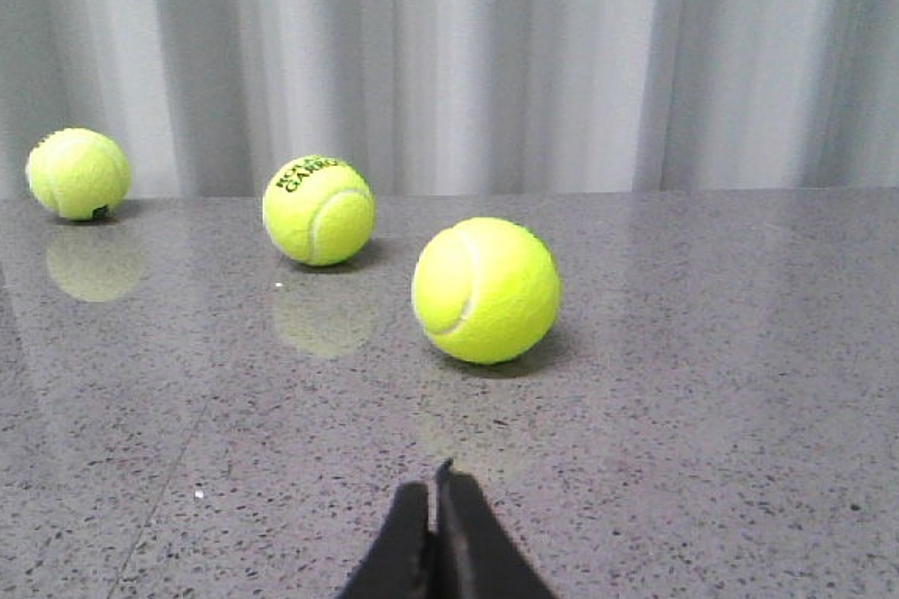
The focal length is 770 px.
Q1. Would the plain ball go between two walls 37 mm apart?
A1. nope

Q2. From the camera, how far is the plain ball, in mm?
A2. Close to 322 mm.

